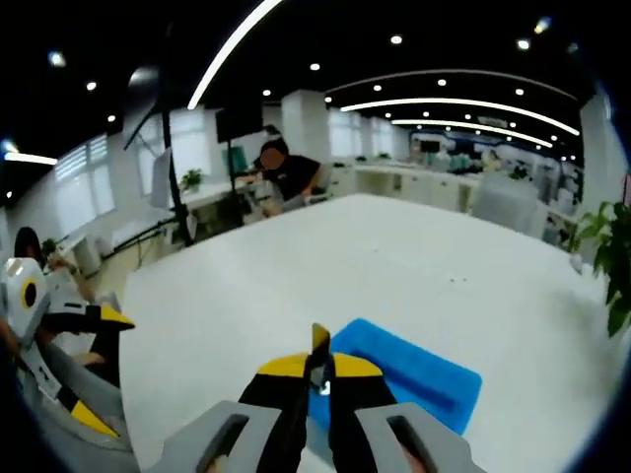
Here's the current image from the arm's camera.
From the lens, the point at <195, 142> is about 316.1cm away.
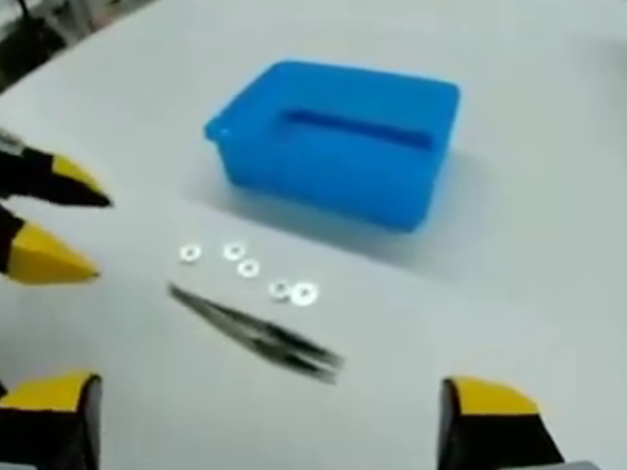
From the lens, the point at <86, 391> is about 12.4cm away.
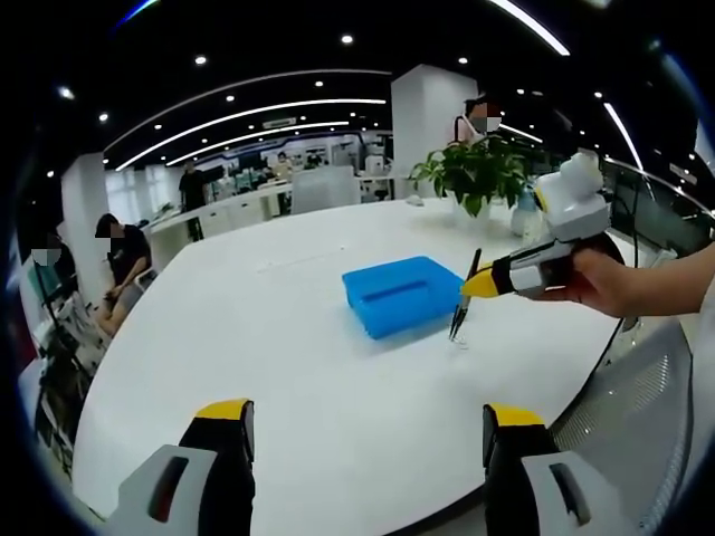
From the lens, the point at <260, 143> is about 398.7cm away.
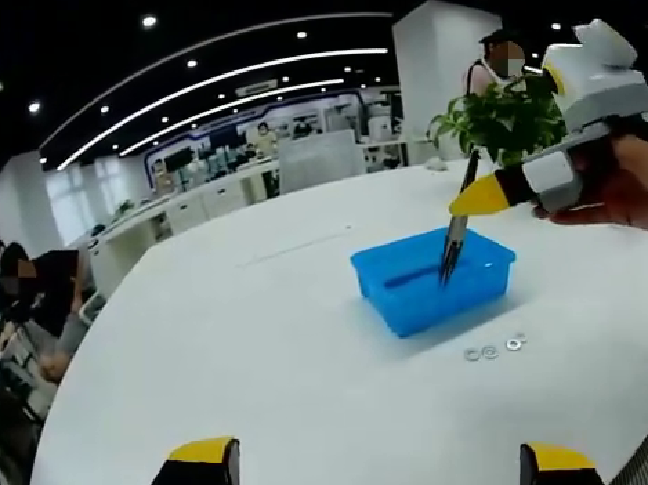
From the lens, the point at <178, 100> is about 431.4cm away.
